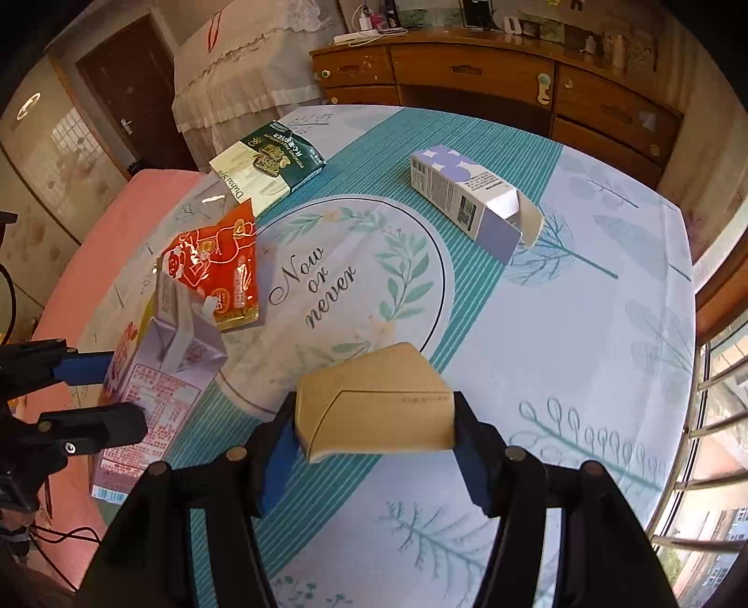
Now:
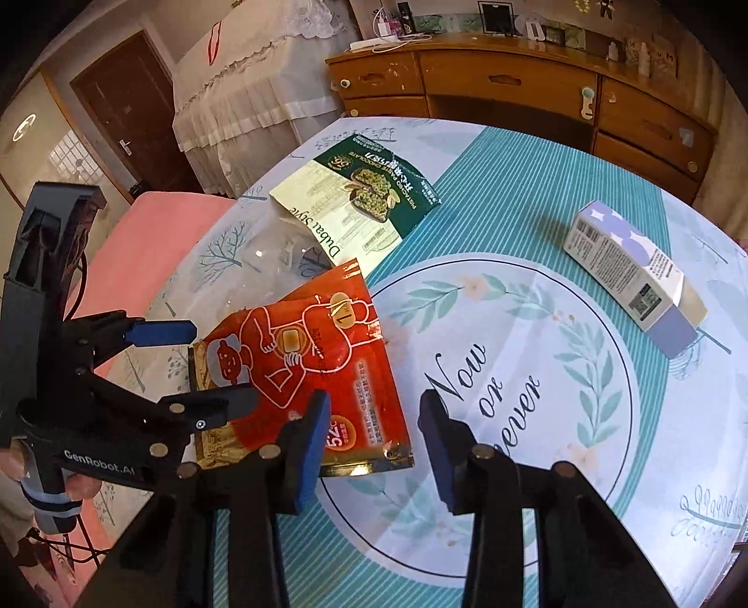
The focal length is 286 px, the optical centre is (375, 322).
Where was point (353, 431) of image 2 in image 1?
[228, 298]
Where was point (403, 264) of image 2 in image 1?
[290, 205]
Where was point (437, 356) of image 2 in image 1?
[292, 256]
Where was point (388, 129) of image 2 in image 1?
[328, 115]
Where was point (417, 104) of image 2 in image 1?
[389, 93]
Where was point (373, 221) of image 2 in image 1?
[268, 176]
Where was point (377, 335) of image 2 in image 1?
[253, 241]
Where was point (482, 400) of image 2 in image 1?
[311, 281]
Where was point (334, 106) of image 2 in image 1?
[318, 94]
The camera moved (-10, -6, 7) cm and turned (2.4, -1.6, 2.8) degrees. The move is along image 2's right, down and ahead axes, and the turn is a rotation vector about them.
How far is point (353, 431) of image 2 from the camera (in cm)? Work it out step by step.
In image 1: (228, 298)
Lens distortion: too large to triangulate
Estimated depth: about 13.8 cm
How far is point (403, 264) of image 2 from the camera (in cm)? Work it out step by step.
In image 1: (290, 205)
Lens distortion: too large to triangulate
Estimated depth: about 19.7 cm
